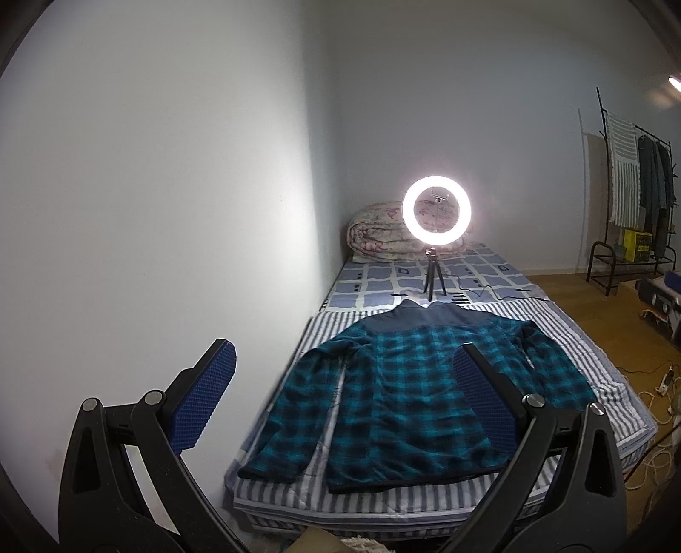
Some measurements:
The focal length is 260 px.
Point (519, 117) — depth? Roughly is fine.

1530 mm.

Which object has the greater depth, point (552, 333) or point (476, 141)?

Point (476, 141).

Which object lies further away from the lens, point (267, 147) or point (387, 143)?

Point (387, 143).

Say how far point (387, 143) is from point (323, 193). Roughly is fine.

971 mm.

How far back is point (323, 193) relative to point (405, 326), as seen by the camera? Roughly is fine.

385 mm.

How far does point (267, 147) sit from point (519, 117)? Roughly is fine.

2193 mm.

